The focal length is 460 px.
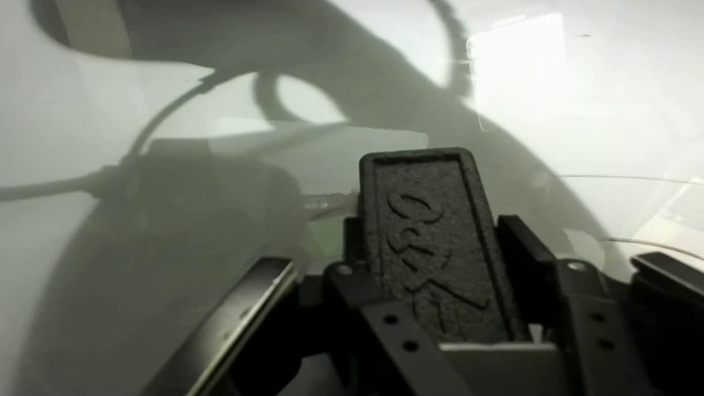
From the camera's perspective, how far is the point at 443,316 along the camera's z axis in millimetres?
135

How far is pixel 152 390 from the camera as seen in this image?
81 mm

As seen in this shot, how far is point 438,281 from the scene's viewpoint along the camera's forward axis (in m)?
0.142

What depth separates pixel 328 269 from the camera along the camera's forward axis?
0.408ft

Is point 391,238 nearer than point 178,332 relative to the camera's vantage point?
Yes

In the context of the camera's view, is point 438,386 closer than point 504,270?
Yes

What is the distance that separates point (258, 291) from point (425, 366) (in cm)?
4.8

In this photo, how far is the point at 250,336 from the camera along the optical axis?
9.6 centimetres

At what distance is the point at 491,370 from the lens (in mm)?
89

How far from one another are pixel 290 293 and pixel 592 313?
0.069 m

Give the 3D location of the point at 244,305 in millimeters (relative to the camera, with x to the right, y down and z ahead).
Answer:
(-25, 25, 105)

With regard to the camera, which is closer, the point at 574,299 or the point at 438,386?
the point at 438,386

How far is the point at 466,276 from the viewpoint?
5.68 inches

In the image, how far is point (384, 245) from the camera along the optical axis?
0.154 m

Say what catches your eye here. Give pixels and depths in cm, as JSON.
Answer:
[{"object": "black block", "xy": [427, 204], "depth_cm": 16.6}]

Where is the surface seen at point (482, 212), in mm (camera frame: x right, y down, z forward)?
(47, 5, 163)
